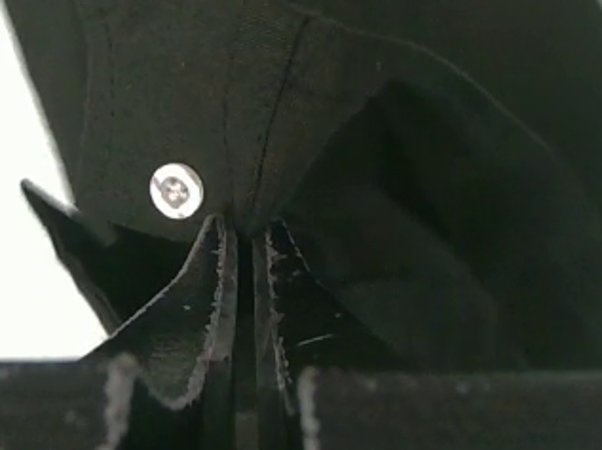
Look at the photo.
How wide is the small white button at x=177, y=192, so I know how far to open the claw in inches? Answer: 0.5
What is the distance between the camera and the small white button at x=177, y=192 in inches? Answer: 6.1
